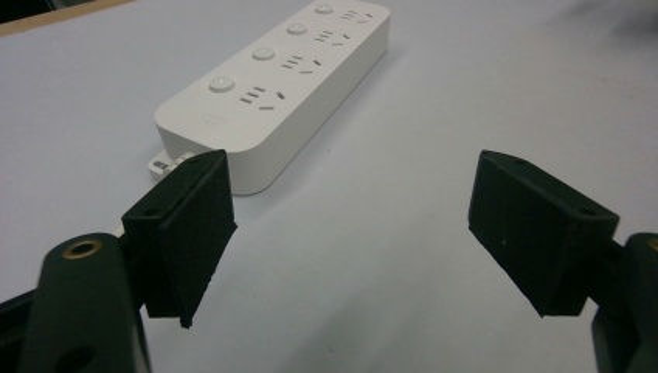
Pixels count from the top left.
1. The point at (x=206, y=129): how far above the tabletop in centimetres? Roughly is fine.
approx. 3cm
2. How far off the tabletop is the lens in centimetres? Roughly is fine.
approx. 14cm
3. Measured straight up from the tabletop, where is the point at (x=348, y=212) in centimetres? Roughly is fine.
approx. 0cm
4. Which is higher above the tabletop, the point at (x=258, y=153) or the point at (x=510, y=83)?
the point at (x=258, y=153)
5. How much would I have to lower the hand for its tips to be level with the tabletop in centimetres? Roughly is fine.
approx. 5cm
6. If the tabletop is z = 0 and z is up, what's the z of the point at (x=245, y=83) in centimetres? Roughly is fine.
approx. 3cm
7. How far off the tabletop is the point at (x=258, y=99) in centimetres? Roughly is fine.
approx. 3cm
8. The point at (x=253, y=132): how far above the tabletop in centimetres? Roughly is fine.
approx. 3cm
